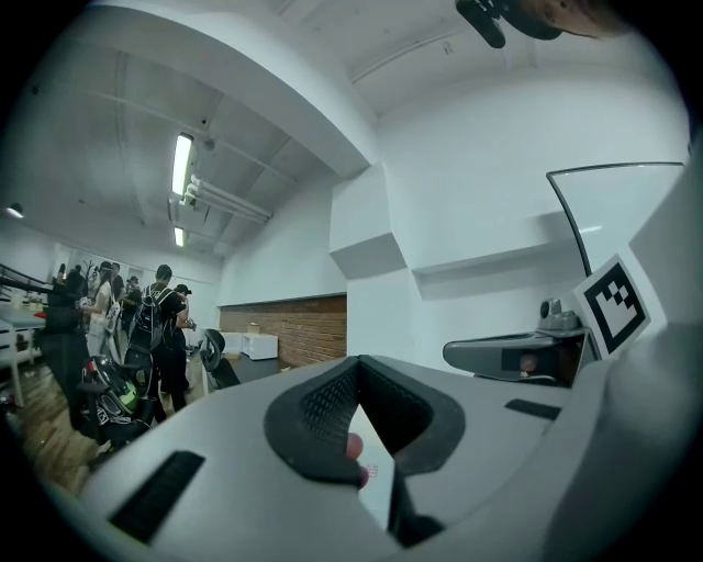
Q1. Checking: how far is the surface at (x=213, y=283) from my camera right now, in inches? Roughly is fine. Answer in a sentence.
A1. The range from the camera to the surface at (x=213, y=283) is 157 in.

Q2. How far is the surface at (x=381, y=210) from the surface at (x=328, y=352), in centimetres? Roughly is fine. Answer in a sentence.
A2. The real-world distance between the surface at (x=381, y=210) and the surface at (x=328, y=352) is approximately 113 cm.

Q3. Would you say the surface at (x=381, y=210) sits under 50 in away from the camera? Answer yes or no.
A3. yes

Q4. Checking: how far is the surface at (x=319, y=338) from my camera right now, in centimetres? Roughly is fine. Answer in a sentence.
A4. Measured from the camera, the surface at (x=319, y=338) is 138 cm away.

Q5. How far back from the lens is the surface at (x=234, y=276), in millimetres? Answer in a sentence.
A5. In camera coordinates, the surface at (x=234, y=276) has a depth of 3073 mm.

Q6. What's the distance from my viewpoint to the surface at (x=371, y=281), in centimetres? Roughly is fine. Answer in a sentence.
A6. The surface at (x=371, y=281) has a depth from the camera of 94 cm.

